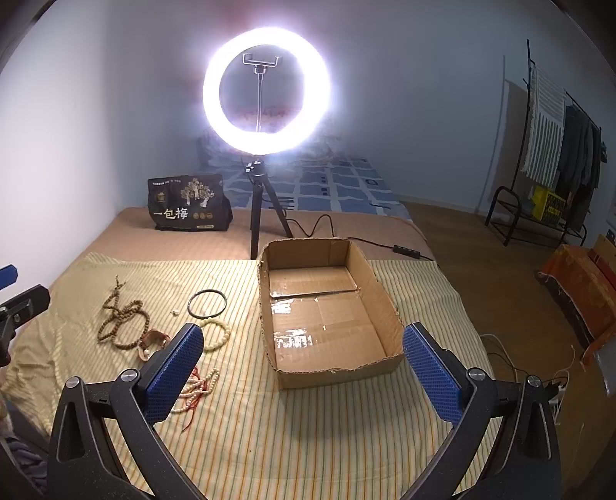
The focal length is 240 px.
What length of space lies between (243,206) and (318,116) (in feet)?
1.48

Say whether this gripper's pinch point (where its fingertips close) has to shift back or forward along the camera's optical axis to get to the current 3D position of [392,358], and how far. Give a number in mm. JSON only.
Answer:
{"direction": "forward", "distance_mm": 108}

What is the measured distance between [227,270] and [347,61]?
5.273 ft

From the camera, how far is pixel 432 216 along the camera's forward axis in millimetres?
1546

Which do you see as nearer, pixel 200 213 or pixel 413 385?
pixel 413 385

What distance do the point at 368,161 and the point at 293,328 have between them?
1.40m

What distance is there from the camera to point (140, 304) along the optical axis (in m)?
0.34

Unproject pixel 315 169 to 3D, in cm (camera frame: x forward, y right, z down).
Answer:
(114.1, 5.8, -43.2)

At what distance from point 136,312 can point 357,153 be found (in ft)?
5.41

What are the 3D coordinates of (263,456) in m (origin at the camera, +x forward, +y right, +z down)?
(0.187, -0.044, 0.222)

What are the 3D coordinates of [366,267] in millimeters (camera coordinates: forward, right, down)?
(385, 104, 20)

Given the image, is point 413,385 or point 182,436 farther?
point 413,385

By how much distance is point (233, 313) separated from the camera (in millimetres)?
362

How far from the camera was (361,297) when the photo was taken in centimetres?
39.2

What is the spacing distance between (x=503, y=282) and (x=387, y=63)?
1575 millimetres

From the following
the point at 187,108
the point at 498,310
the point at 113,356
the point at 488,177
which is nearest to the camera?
the point at 113,356

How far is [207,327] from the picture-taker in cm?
33.3

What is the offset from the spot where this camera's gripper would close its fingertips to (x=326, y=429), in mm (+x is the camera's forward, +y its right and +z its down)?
(90, 26, 165)

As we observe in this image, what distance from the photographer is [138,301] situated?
352mm

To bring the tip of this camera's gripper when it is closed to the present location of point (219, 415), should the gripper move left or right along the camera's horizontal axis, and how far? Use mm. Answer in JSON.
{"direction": "left", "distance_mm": 102}

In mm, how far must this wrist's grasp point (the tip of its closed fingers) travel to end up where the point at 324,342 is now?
209

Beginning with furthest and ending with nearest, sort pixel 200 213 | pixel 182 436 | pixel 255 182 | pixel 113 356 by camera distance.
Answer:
pixel 200 213, pixel 255 182, pixel 113 356, pixel 182 436

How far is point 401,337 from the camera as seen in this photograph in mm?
269

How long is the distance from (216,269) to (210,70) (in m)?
0.41

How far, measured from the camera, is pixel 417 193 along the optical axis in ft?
5.57

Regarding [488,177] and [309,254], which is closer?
[309,254]

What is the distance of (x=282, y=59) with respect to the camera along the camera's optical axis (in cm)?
30.1
